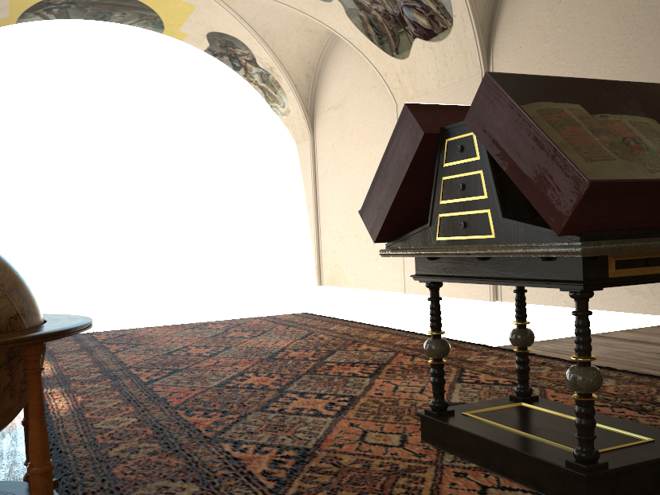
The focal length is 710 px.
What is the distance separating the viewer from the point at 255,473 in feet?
12.3

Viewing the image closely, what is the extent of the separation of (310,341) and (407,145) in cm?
520

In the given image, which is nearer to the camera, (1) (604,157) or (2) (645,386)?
(1) (604,157)

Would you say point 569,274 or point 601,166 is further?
point 569,274

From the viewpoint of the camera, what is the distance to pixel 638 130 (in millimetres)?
3135

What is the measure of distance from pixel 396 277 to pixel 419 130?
12.7 metres

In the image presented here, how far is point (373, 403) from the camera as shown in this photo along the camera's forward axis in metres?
5.25

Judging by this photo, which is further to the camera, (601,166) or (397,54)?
(397,54)

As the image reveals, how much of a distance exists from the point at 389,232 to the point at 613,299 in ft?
24.7

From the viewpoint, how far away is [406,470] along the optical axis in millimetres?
3677

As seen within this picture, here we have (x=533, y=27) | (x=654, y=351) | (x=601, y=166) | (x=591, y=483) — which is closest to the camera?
(x=601, y=166)

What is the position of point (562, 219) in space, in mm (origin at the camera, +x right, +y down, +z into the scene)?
(913, -110, 2790)

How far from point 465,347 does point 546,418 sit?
12.3ft

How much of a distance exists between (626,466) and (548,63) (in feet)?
31.7

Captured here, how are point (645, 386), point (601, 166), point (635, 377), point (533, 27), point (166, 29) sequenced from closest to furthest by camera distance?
point (601, 166)
point (645, 386)
point (635, 377)
point (533, 27)
point (166, 29)

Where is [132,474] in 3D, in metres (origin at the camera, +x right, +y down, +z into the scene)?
(-1.08, 1.25, 3.82)

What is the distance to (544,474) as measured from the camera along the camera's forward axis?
10.6 feet

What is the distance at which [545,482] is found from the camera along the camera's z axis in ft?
10.6

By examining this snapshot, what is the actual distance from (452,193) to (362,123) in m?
14.1

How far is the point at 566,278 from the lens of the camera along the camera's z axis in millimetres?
3084

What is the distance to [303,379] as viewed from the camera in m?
6.30

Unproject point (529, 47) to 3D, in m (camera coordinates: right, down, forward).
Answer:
(3.33, -3.35, 12.00)

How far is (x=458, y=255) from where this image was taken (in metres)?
3.55
